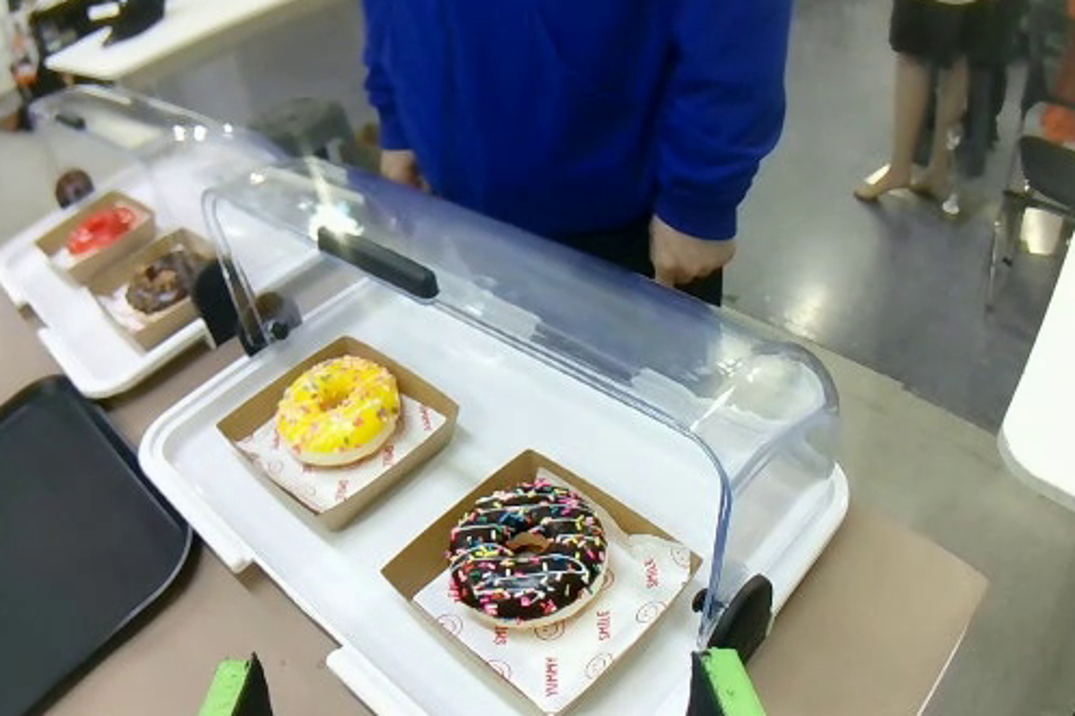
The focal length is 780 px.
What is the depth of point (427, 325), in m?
0.662
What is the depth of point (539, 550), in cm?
44.2
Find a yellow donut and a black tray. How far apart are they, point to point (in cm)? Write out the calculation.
Yellow donut: at (338, 409), depth ≈ 54.8 cm
Black tray: at (31, 544), depth ≈ 53.6 cm
Difference in the image plane ≈ 28.5 cm
Depth difference = 54.8 - 53.6 = 1.2 cm
Straight-line distance = √(difference in the image plane² + depth difference²) = √(28.5² + 1.2²) = 28.5 cm
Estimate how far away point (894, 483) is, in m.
1.480
